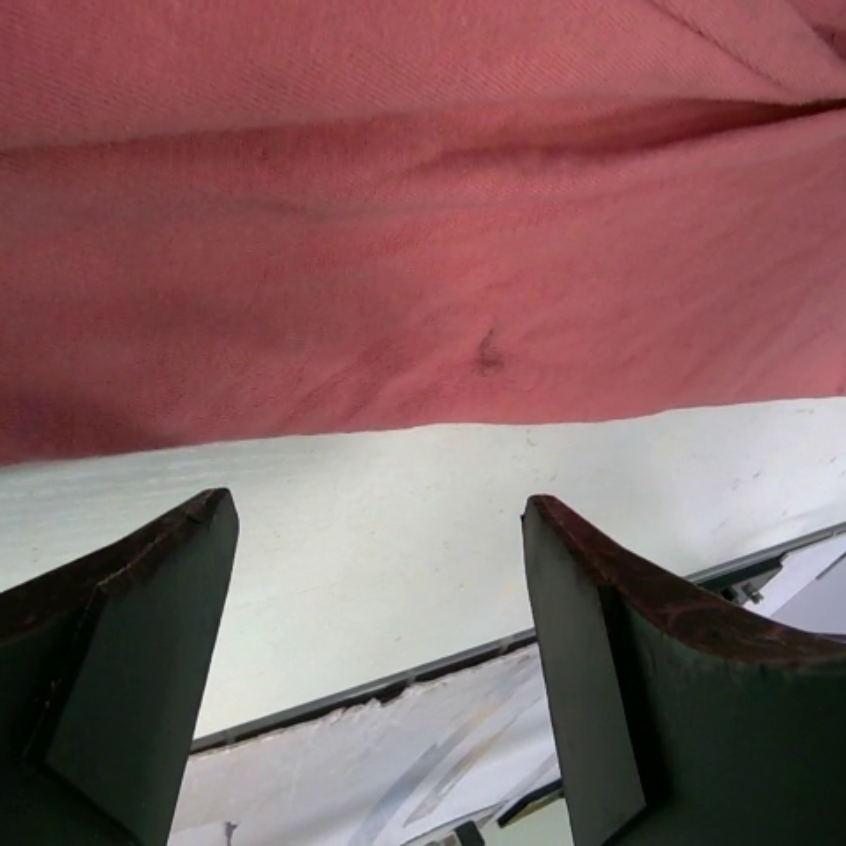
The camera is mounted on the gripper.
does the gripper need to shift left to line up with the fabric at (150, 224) yes
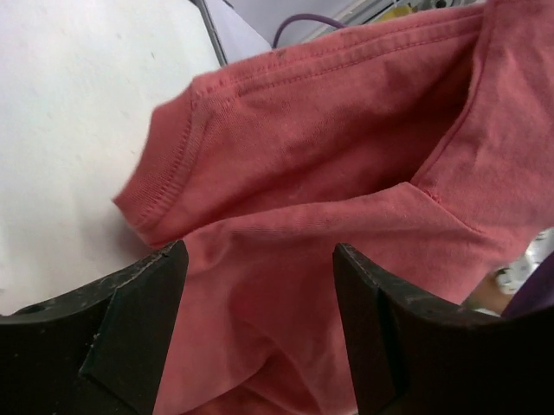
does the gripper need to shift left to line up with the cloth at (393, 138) no
